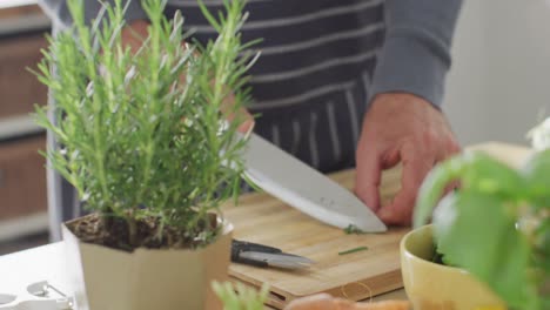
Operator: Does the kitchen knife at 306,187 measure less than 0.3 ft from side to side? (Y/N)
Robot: Y
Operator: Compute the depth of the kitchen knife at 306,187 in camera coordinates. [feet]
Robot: Approximately 5.7 ft
